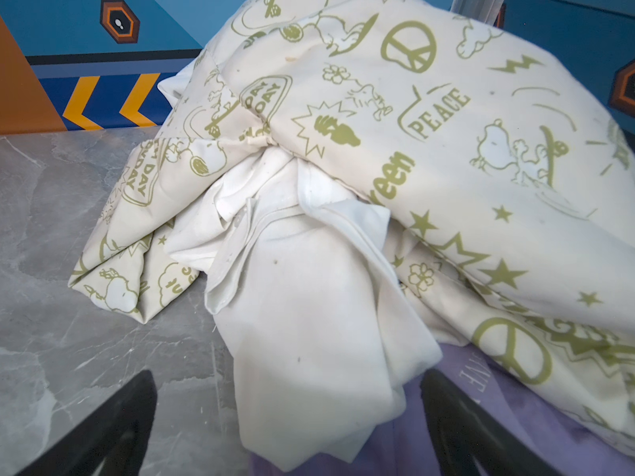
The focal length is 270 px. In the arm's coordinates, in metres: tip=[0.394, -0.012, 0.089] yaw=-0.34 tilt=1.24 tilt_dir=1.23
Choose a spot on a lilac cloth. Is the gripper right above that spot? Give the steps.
Lilac cloth: pixel (396, 452)
Spot straight below the gripper: (286, 399)
Error right in the picture ≈ 0.049 m
Error up in the picture ≈ -0.012 m
Picture right, in the arm's axes = (cos(yaw), sin(yaw)) = (cos(-0.34), sin(-0.34)) = (0.943, -0.333)
Picture up, in the arm's axes = (-sin(yaw), cos(yaw)) = (0.333, 0.943)
Move = error right × picture right + error up × picture up = 0.049 × (0.943, -0.333) + (-0.012) × (0.333, 0.943) = (0.042, -0.028) m
Target = tip + move = (0.394, -0.012) + (0.042, -0.028) = (0.436, -0.040) m
Length of the move = √(0.042² + (-0.028)²) = 0.050 m
Lined up (within 0.02 m)? 0.050 ≥ 0.02, so no
